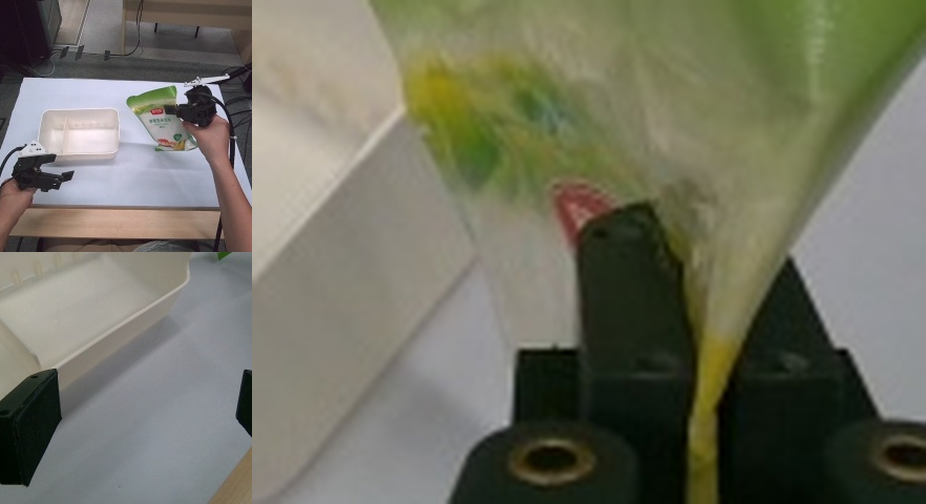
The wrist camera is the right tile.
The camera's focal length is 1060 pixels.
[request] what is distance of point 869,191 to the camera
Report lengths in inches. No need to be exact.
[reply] 13 inches.
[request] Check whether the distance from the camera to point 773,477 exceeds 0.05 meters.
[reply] Yep.
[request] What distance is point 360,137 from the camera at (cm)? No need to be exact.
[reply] 37 centimeters.
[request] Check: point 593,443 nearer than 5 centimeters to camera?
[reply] Nope.
